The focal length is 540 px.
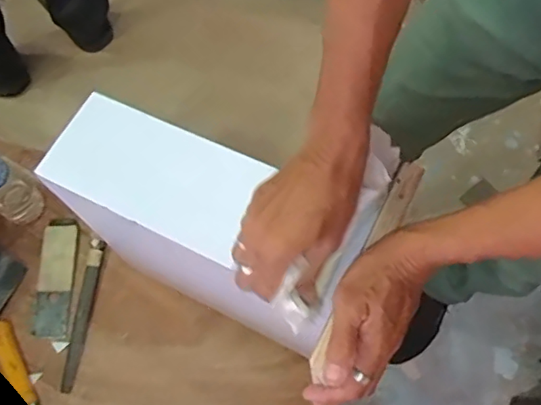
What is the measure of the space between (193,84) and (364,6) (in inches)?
42.53

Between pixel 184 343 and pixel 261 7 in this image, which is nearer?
pixel 184 343

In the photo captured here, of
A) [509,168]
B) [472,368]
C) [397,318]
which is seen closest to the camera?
[397,318]

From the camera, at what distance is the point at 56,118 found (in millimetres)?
1345

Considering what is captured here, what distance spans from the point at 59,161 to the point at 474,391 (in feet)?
3.15

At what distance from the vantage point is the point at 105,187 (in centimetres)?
52.6

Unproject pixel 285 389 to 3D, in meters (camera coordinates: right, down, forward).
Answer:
(0.021, 0.259, 0.748)

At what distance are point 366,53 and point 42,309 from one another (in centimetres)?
64.0

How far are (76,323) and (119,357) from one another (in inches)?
3.20

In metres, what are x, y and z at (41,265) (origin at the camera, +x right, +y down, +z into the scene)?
(-0.347, 0.095, 0.816)

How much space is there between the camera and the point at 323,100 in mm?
383

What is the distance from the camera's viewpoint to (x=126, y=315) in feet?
2.59

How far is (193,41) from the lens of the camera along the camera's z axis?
143.3 centimetres

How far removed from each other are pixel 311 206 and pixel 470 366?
901 mm

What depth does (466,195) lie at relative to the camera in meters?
1.29

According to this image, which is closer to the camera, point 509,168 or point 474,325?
point 474,325

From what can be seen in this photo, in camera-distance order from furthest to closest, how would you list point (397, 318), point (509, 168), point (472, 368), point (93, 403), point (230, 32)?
point (230, 32), point (509, 168), point (472, 368), point (93, 403), point (397, 318)

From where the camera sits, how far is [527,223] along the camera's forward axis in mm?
337

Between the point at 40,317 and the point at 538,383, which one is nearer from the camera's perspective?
the point at 40,317

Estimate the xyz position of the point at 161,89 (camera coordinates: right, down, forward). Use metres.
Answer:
(-0.277, -0.288, 1.371)

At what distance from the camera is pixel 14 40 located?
144.6cm

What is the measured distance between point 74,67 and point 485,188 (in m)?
1.06

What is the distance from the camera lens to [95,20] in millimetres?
1375
